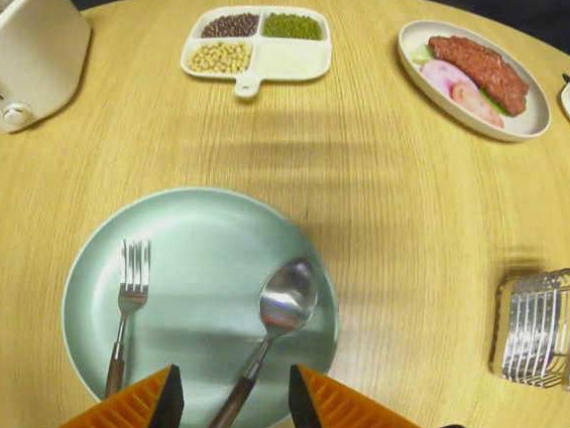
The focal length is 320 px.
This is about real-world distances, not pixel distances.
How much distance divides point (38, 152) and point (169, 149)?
0.177m

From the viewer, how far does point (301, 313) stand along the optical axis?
0.216 m

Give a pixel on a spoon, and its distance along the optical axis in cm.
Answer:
[287,297], 21.9 cm

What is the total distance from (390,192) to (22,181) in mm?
389

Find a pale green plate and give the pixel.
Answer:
(198,252)

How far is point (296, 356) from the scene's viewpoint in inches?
8.48

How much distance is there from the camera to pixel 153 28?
364 millimetres

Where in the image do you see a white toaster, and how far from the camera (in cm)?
(15, 59), 20.2 cm

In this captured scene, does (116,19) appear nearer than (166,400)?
No

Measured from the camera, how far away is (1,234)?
259 mm

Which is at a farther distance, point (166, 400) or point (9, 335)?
point (9, 335)

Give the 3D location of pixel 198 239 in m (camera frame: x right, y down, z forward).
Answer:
(-0.068, 0.023, 0.249)

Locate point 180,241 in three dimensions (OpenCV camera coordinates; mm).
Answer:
(-82, 25, 248)

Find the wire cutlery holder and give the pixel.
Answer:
(559, 325)

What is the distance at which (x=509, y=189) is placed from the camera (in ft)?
0.903

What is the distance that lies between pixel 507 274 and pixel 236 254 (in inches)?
9.74

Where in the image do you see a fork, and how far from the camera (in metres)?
[129, 304], 0.224 metres

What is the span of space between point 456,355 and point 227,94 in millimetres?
353

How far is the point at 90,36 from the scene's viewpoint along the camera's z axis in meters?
0.372

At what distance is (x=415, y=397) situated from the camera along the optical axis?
0.698 ft

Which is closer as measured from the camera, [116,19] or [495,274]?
[495,274]

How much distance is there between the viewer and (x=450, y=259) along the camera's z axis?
0.253 meters
